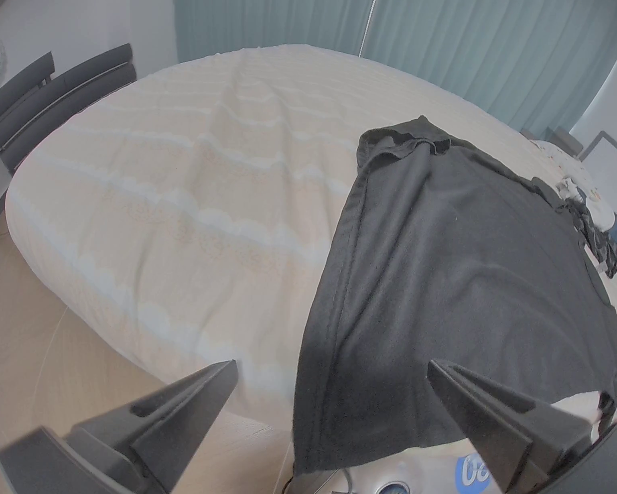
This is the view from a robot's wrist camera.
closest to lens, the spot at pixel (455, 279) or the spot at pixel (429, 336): spot at pixel (429, 336)
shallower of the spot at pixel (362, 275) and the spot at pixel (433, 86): spot at pixel (362, 275)
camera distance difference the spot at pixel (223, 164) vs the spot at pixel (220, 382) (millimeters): 99
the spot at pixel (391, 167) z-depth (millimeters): 198
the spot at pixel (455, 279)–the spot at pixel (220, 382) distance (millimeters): 159
